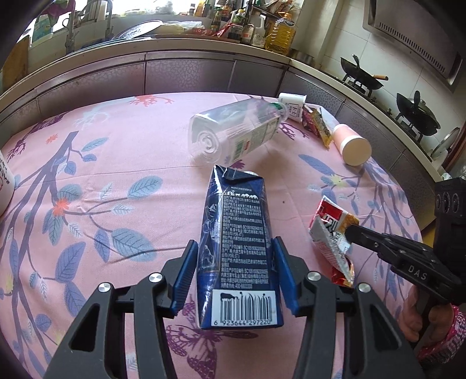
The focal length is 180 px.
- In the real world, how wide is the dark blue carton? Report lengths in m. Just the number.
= 0.043
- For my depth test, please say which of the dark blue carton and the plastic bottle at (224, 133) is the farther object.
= plastic bottle
